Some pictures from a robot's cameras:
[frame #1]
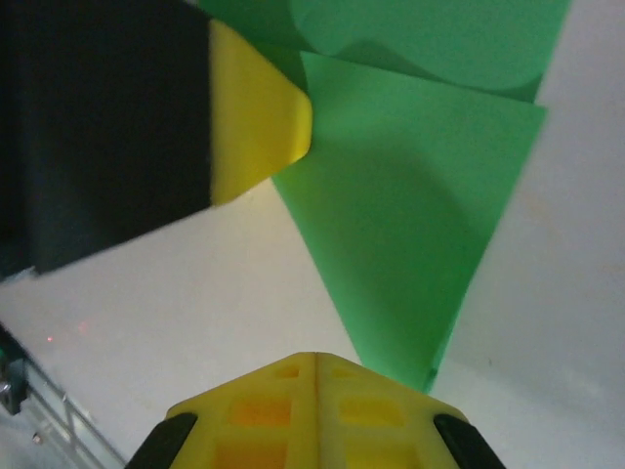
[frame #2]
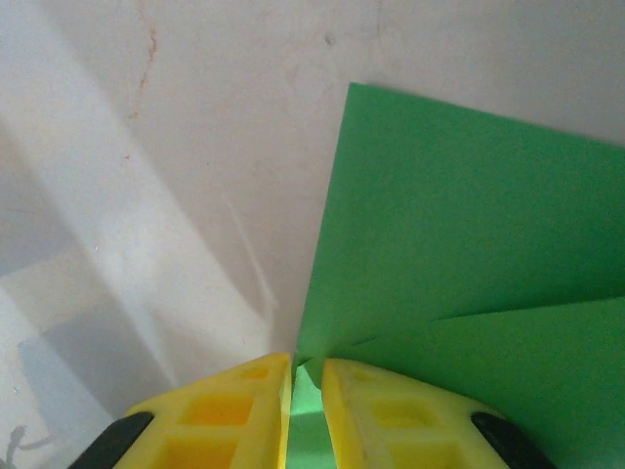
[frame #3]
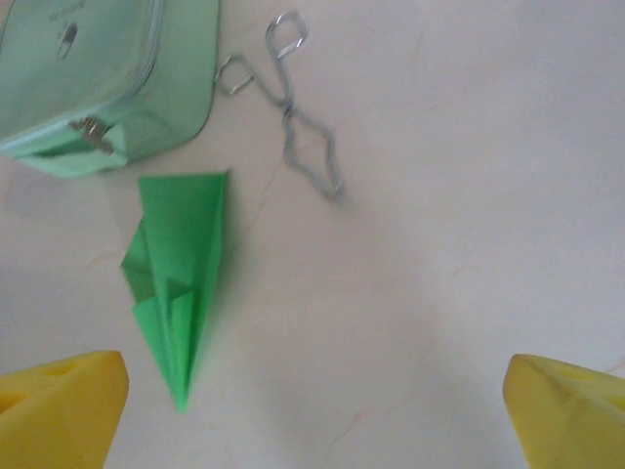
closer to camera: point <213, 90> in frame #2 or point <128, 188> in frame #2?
point <213, 90> in frame #2
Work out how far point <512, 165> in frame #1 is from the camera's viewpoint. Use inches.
3.2
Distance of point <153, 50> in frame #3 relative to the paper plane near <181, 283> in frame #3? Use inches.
7.9
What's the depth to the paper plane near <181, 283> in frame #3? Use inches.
12.6
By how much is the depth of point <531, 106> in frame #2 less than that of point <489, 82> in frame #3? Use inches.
8.7
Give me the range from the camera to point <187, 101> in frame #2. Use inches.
3.3
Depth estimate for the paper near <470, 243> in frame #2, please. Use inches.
2.4
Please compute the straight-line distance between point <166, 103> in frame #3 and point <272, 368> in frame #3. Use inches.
10.0
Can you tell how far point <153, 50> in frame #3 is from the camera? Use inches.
12.9
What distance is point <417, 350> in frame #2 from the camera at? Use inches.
2.9
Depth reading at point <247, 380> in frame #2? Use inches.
3.0
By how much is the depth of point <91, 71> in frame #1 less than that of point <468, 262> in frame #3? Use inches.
7.3
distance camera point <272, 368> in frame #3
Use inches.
11.3
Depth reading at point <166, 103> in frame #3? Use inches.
13.9
